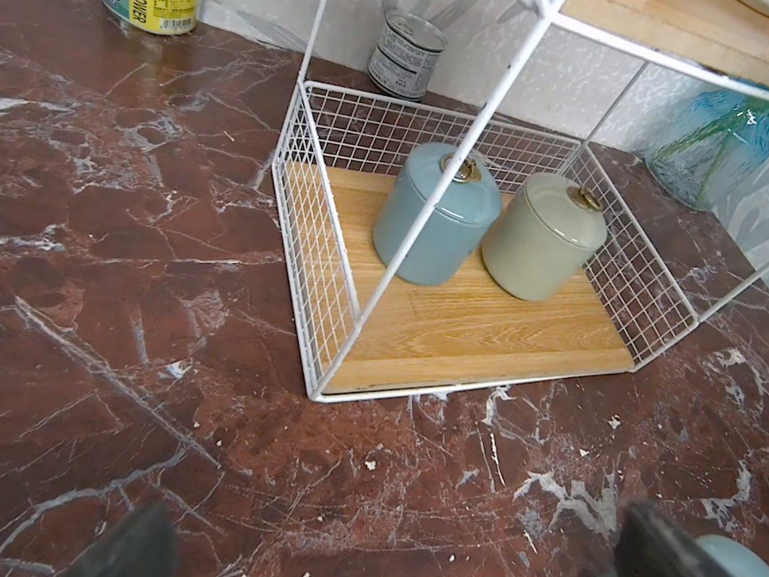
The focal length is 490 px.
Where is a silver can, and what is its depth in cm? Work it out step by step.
Location: (410, 49)
Edges: (391, 94), (420, 17)
Size in pixels = sqrt((420 - 391)**2 + (94 - 17)**2) = 82 px
Physical size ~ 8.8 cm
Distance from the camera = focal length * physical size / size in pixels = 490 * 8.8 / 82 = 52.6 cm
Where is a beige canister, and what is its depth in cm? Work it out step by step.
Location: (547, 233)
Edges: (506, 290), (583, 187)
Size in pixels = sqrt((583 - 506)**2 + (290 - 187)**2) = 129 px
Physical size ~ 9.8 cm
Distance from the camera = focal length * physical size / size in pixels = 490 * 9.8 / 129 = 37.2 cm
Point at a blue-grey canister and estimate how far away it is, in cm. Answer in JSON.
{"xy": [468, 208], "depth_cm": 33.7}
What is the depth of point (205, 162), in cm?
38.7
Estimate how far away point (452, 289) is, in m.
0.399
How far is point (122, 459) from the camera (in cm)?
24.4
